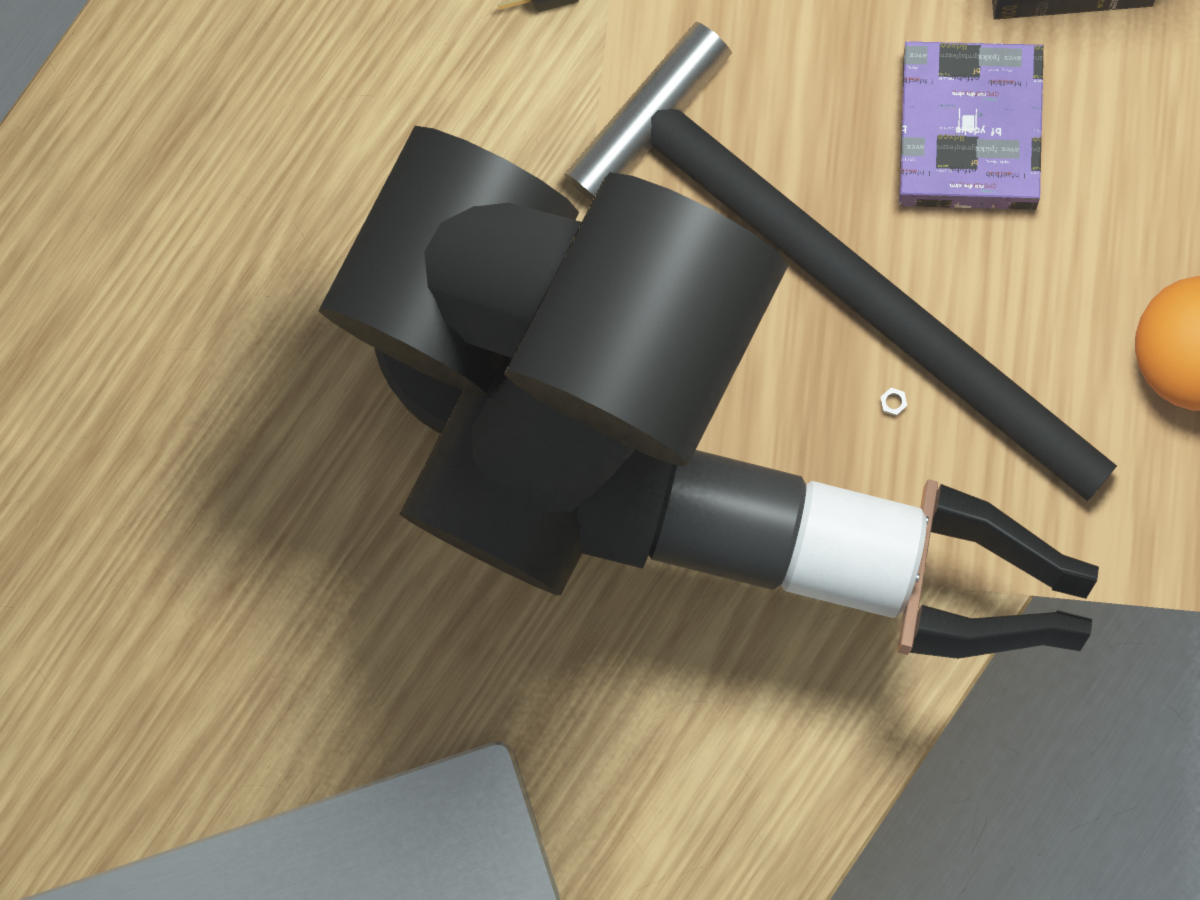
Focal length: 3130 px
The box located at (971,125) measures seven centimetres across.
The Euclidean distance from the hammer located at (822,253) to the box located at (971,125) measures eleven centimetres.
Relative to the camera, the nut located at (898,394) sits at a depth of one hundred sixty-eight centimetres.
